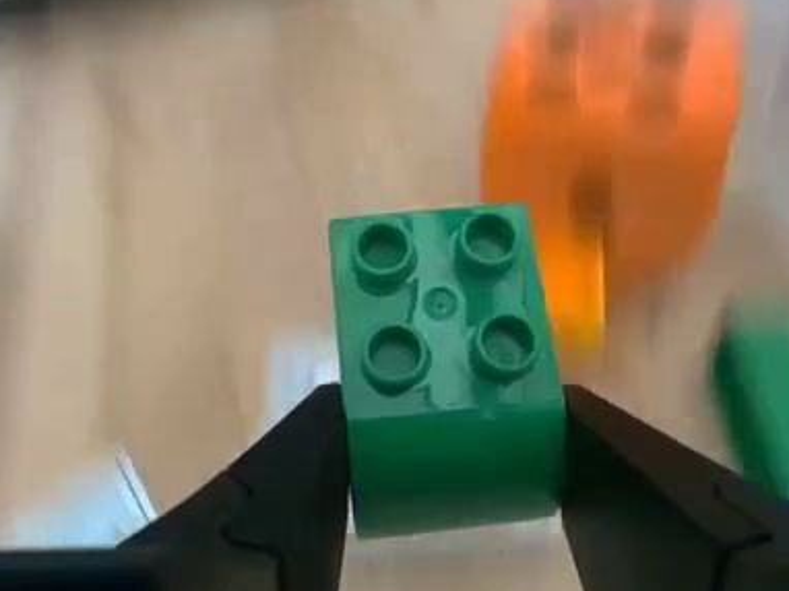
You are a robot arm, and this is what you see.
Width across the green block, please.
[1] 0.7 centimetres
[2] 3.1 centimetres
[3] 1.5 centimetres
[2]
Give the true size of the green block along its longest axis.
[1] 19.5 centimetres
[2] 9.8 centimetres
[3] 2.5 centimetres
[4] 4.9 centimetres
[4]
